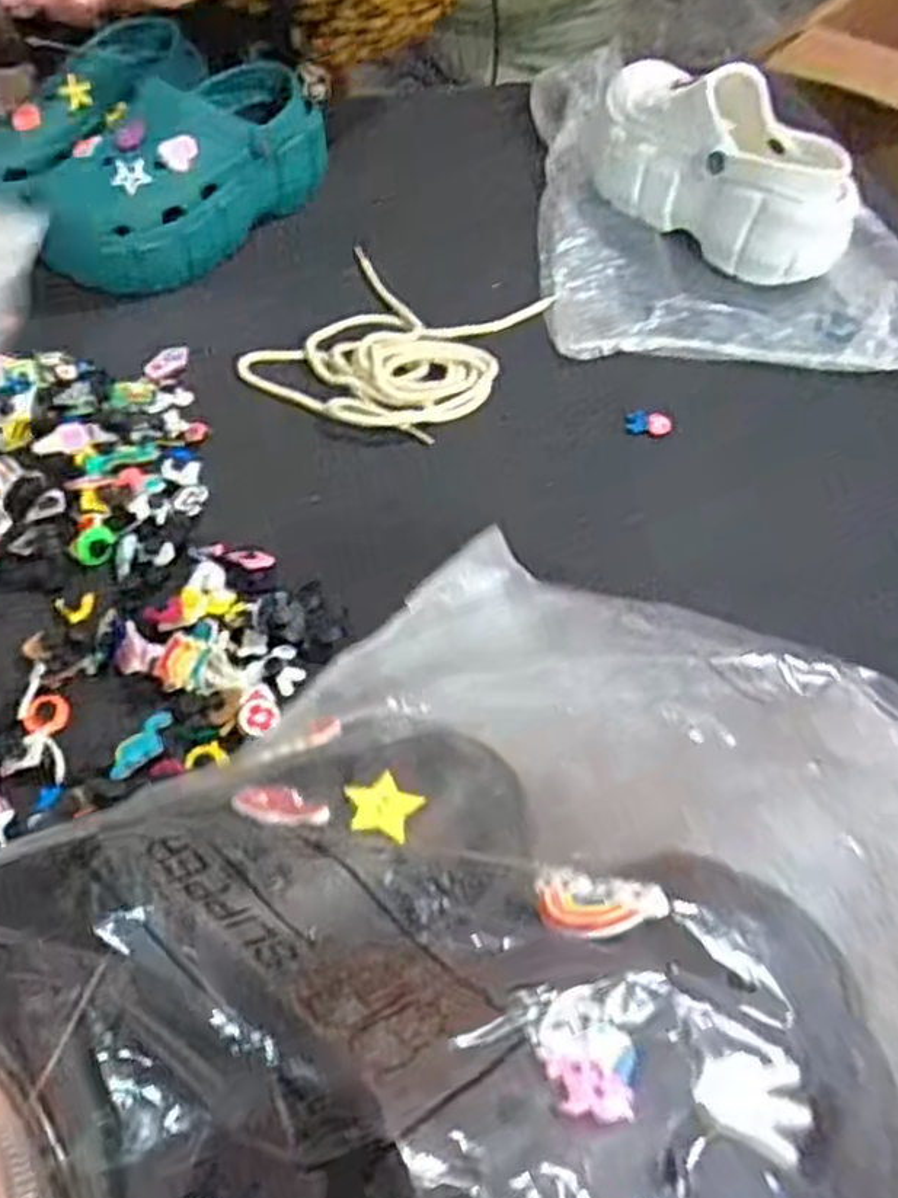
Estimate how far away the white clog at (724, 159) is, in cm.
75.3
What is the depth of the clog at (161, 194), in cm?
76.0
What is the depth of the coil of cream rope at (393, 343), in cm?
69.6
